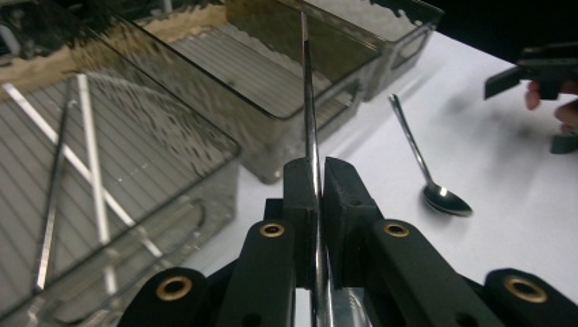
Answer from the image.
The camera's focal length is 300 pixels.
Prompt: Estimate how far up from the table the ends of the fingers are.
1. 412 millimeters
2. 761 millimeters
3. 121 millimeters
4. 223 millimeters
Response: 3

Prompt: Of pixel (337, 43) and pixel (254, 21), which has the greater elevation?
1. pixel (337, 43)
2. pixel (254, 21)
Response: 1

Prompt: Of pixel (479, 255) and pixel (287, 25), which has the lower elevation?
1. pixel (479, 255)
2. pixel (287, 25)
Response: 1

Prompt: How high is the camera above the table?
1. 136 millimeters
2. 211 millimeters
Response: 2

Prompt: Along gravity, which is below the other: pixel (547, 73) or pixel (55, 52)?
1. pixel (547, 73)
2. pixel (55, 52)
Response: 2

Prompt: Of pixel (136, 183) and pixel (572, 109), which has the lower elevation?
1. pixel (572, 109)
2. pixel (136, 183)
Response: 2

